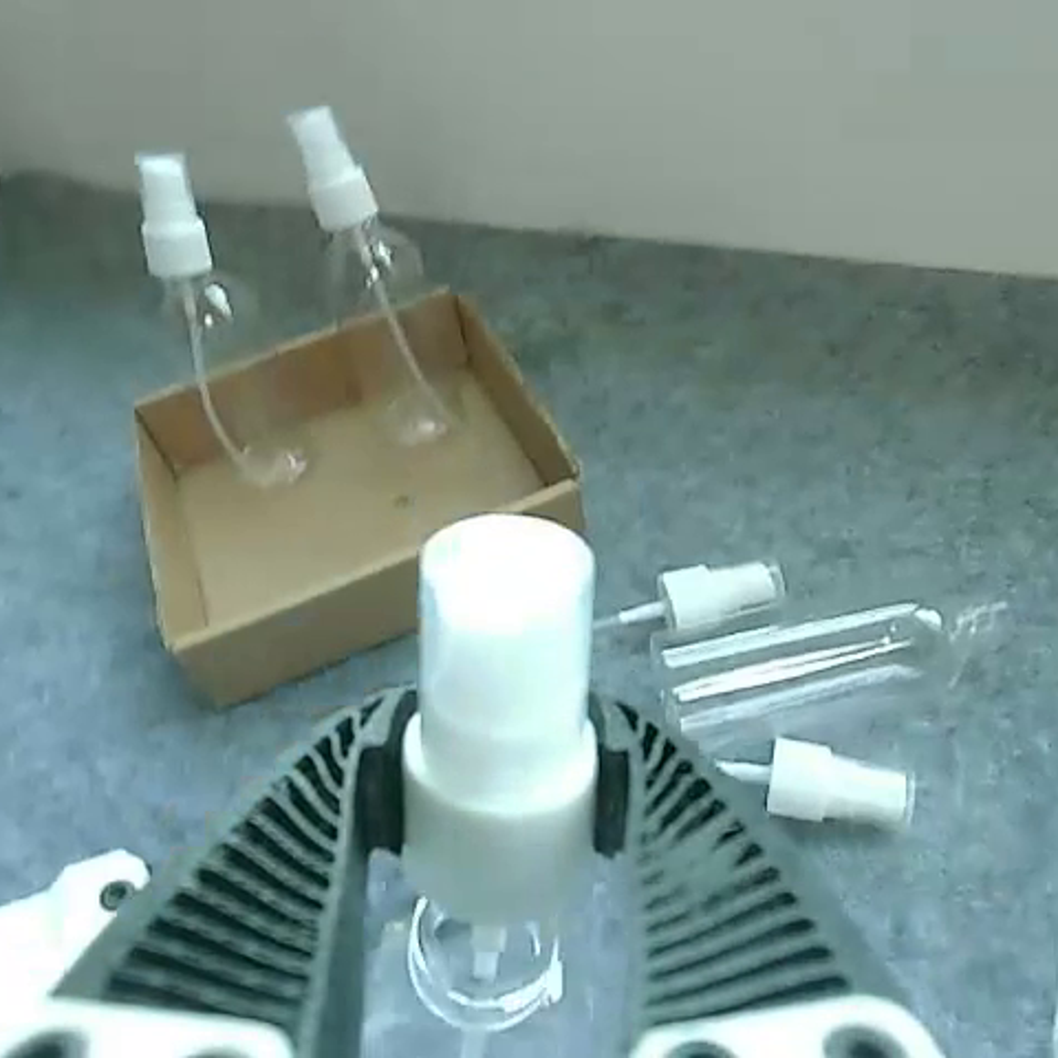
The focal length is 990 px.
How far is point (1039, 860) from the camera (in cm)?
28.1
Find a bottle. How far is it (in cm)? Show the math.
Position in the image: (210, 307)
Endpoints: (152, 156), (280, 484)
Size in pixels = √((280 - 152)² + (484 - 156)²) = 352 px
True size ≈ 14.3 cm
Distance from the camera = focal length × true size / size in pixels = 990 × 14.3 / 352 = 40.2 cm
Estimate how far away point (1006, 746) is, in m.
0.305
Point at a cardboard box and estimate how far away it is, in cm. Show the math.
Position in the image: (318, 600)
Endpoints: (152, 568), (538, 404)
Size in pixels = √((538 - 152)² + (568 - 404)²) = 419 px
True size ≈ 15.7 cm
Distance from the camera = focal length × true size / size in pixels = 990 × 15.7 / 419 = 37.1 cm
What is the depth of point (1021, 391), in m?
0.404
